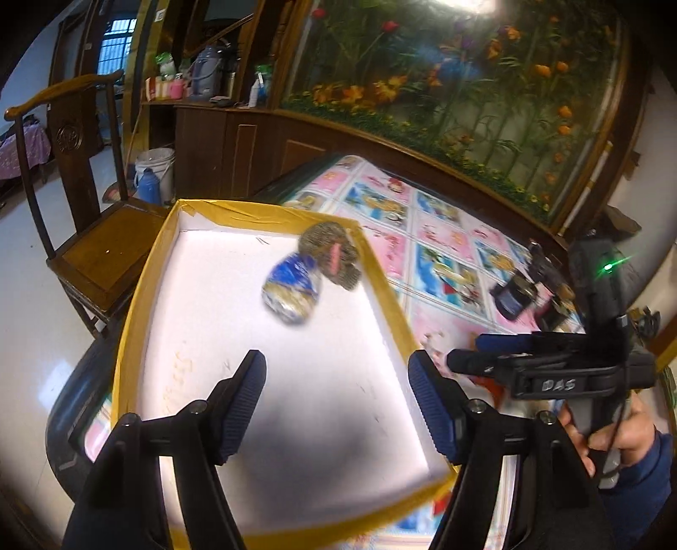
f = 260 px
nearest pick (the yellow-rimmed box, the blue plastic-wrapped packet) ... yellow-rimmed box
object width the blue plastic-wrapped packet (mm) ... 51
